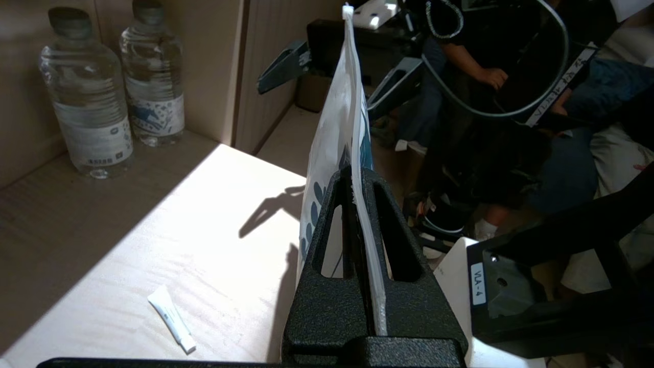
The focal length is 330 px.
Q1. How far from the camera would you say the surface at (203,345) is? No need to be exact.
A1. about 0.32 m

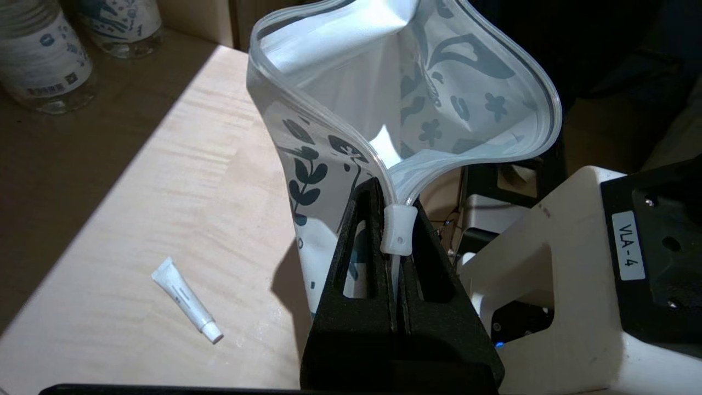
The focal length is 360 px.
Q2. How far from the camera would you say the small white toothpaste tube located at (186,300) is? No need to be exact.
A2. about 0.26 m

